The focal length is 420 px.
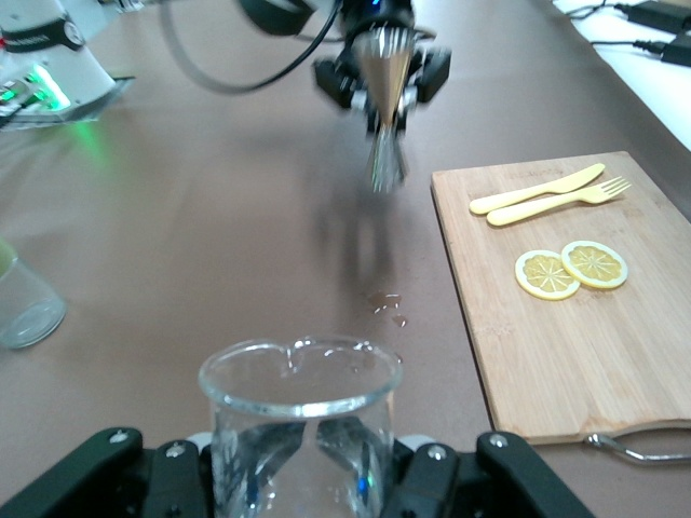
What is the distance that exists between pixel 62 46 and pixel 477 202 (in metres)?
0.810

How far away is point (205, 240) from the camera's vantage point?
1.691ft

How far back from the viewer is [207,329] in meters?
0.423

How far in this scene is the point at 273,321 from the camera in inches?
16.51

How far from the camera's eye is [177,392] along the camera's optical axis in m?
0.378

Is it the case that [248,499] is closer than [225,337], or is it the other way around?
[248,499]

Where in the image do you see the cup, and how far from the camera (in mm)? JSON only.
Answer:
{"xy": [299, 417], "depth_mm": 107}

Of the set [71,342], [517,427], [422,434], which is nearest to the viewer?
[517,427]

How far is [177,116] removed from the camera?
760 mm

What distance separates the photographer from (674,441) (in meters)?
0.297

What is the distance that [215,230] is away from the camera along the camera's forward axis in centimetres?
52.6

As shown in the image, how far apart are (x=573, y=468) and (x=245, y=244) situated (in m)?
0.389

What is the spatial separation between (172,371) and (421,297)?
250mm

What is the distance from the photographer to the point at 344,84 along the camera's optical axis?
0.376 meters

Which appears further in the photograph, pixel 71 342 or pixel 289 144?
pixel 289 144

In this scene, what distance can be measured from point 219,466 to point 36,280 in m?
0.439

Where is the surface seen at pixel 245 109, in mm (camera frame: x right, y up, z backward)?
(-183, 270, -743)

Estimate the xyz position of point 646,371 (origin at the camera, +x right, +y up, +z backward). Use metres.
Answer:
(0.229, -0.085, -0.318)
